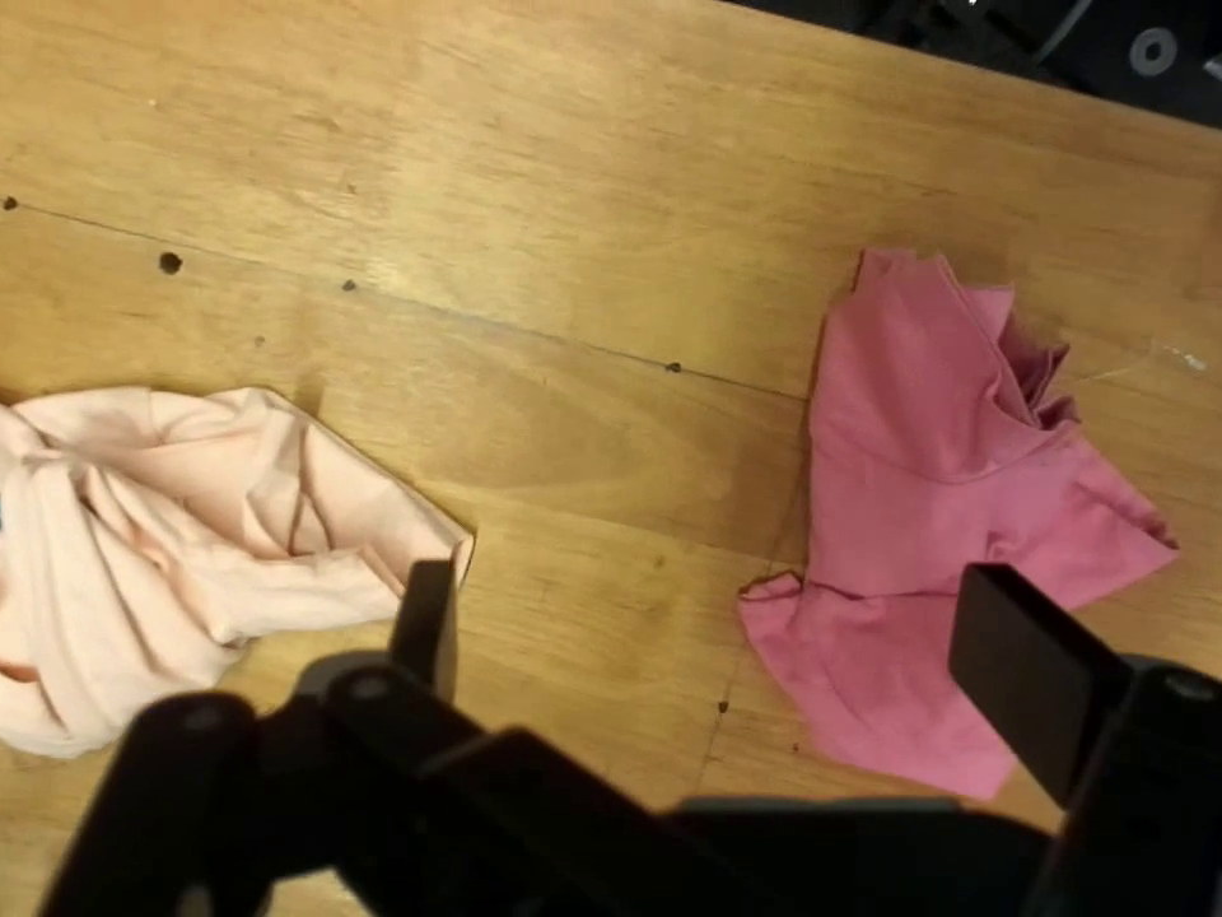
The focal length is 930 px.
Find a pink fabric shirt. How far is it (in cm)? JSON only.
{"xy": [962, 475], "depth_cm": 34.6}
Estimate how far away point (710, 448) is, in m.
0.416
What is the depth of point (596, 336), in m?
0.404
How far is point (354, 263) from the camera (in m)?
0.399
